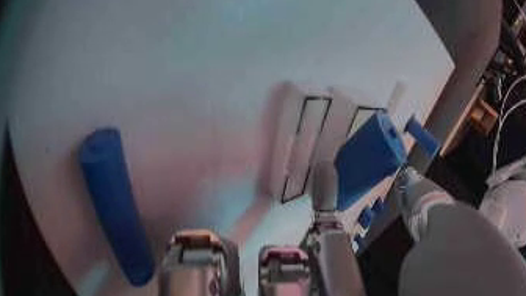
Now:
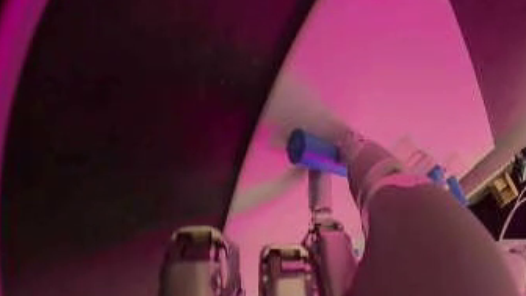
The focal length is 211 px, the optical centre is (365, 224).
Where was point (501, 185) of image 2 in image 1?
[479, 114]
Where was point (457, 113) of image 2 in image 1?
[365, 15]
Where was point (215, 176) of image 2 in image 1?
[54, 295]
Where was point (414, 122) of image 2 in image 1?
[281, 57]
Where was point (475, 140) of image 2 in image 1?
[421, 57]
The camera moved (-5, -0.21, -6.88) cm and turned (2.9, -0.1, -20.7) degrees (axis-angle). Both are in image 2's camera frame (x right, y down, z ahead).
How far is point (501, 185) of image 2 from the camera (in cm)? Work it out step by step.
Match in image 1: (479, 114)
Lens distortion: too large to triangulate
Depth by eye ≈ 169.2 cm
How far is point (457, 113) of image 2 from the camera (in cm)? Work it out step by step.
Match in image 1: (365, 15)
Lens distortion: too large to triangulate
Depth by eye ≈ 16.7 cm
